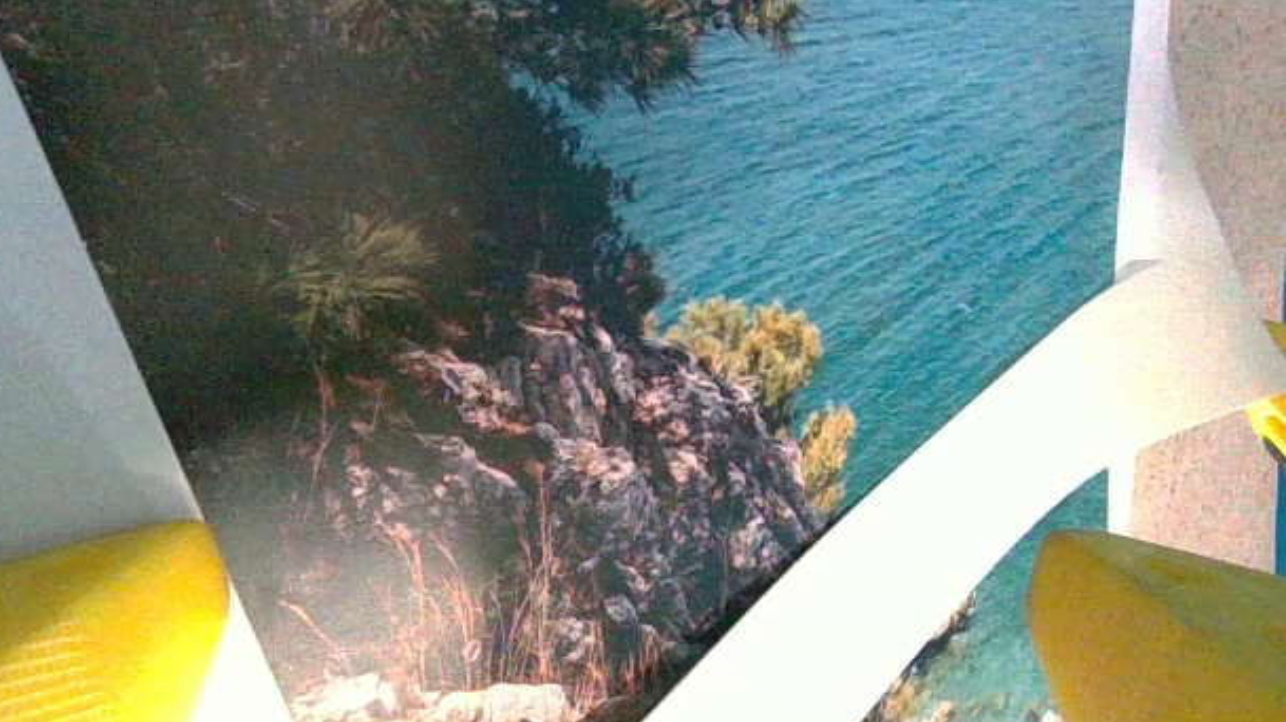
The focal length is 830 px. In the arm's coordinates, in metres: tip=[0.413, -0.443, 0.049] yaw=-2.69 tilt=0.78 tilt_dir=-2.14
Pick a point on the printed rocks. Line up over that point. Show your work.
Printed rocks: pixel (569, 461)
Spot straight below the gripper: (482, 493)
Offset right in the picture ~ 0.015 m
Offset up in the picture ~ 0.002 m
Picture right, in the arm's axes = (cos(yaw), sin(yaw)) = (cos(-2.69), sin(-2.69)) = (-0.900, -0.436)
Picture up, in the arm's axes = (-sin(yaw), cos(yaw)) = (0.436, -0.900)
Move = offset right * picture right + offset up * picture up = 0.015 * (-0.900, -0.436) + 0.002 * (0.436, -0.900) = (-0.013, -0.008) m
Target = tip + move = (0.413, -0.443) + (-0.013, -0.008) = (0.400, -0.451) m
Length of the move = sqrt((-0.013)**2 + (-0.008)**2) = 0.015 m
Lined up before moving (within 0.02 m)? 0.015 < 0.02, so yes
